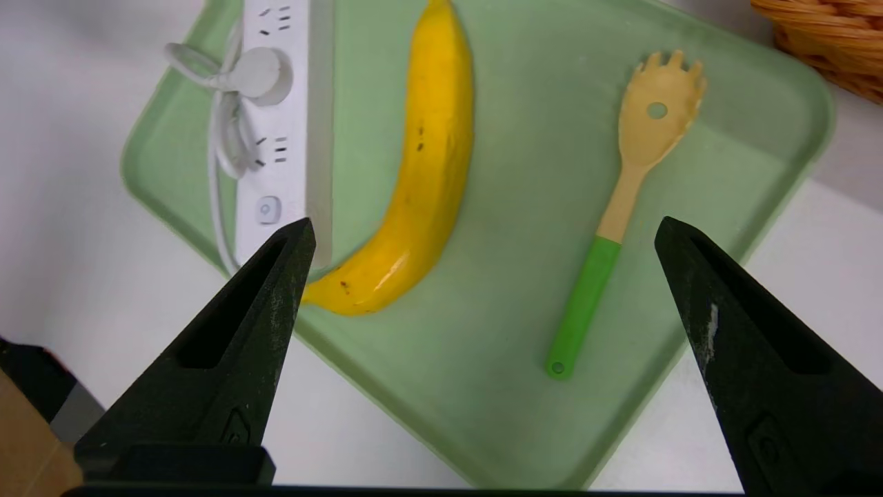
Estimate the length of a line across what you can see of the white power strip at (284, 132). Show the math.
Real size ≈ 4.7 cm
Edges: (252, 132), (332, 133)
Apparent size = sqrt((332 - 252)^2 + (133 - 132)^2) = 80 px
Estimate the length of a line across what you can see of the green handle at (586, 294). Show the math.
Real size ≈ 7.6 cm
Edges: (553, 378), (608, 239)
Apparent size = sqrt((608 - 553)^2 + (378 - 239)^2) = 149 px
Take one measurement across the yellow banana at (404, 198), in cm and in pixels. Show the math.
Real size ≈ 16.1 cm
Edges: (355, 314), (468, 47)
Apparent size = sqrt((468 - 355)^2 + (314 - 47)^2) = 290 px
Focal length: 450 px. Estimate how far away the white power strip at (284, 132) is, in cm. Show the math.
Depth = focal length * real size / apparent size = 450 * 4.7 / 80 = 26.4 cm
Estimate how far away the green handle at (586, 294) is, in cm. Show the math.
Depth = focal length * real size / apparent size = 450 * 7.6 / 149 = 23.0 cm
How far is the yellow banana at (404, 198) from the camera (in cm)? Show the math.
Depth = focal length * real size / apparent size = 450 * 16.1 / 290 = 25.0 cm
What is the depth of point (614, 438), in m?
0.225
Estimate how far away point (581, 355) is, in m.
0.237
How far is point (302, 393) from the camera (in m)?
0.282
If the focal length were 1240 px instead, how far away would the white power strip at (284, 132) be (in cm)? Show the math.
Depth = focal length * real size / apparent size = 1240 * 4.7 / 80 = 72.8 cm
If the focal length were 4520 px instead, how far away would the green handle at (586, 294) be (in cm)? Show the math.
Depth = focal length * real size / apparent size = 4520 * 7.6 / 149 = 230.6 cm
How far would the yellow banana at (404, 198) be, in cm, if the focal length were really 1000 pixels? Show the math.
Depth = focal length * real size / apparent size = 1000 * 16.1 / 290 = 55.5 cm
